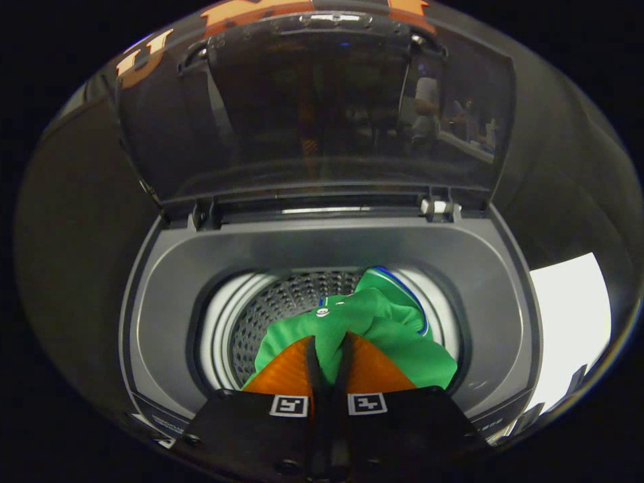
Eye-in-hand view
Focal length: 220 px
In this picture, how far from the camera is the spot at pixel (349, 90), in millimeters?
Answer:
approximately 130 mm
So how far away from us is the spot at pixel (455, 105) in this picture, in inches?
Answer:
approximately 5 in
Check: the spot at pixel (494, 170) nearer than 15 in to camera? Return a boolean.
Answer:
true
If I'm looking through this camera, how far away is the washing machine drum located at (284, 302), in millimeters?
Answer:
approximately 256 mm
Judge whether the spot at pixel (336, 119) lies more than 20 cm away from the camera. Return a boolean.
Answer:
false
